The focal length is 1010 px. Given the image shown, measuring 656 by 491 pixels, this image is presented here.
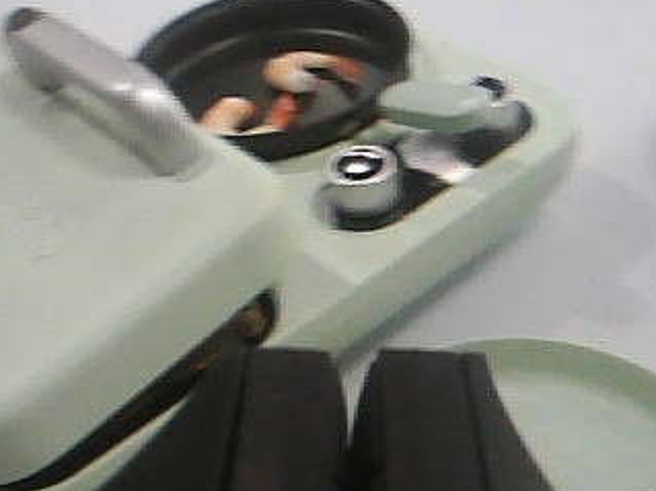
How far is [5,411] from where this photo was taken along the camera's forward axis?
0.363 meters

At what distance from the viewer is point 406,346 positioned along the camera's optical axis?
49.3 centimetres

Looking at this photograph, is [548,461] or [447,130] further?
[447,130]

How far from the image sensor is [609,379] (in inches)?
17.20

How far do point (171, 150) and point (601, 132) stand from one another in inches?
11.59

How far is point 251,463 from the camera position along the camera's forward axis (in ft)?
0.304

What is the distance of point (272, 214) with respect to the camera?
40.4 centimetres

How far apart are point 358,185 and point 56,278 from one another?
0.142 m

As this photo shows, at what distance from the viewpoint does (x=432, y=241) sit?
46.3 centimetres

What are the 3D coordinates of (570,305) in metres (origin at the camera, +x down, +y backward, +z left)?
(0.029, -0.495, -0.119)

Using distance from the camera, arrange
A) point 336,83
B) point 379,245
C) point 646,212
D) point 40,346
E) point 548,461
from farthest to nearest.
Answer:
point 336,83, point 646,212, point 379,245, point 548,461, point 40,346

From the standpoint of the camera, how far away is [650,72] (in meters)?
0.639

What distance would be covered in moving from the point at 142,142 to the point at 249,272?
0.232ft

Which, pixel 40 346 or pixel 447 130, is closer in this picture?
pixel 40 346

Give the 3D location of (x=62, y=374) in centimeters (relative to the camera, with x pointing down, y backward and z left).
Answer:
(4.6, -36.9, 9.5)

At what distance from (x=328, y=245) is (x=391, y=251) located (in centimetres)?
3.0

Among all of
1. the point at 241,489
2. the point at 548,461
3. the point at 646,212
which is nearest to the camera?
the point at 241,489

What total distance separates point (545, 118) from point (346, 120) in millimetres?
103

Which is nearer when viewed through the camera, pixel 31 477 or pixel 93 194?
pixel 31 477

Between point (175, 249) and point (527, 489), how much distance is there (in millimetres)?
312

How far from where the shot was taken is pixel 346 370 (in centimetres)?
48.6

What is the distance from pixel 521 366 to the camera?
452 mm

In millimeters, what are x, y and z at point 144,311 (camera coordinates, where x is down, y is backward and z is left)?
(24, -381, 68)
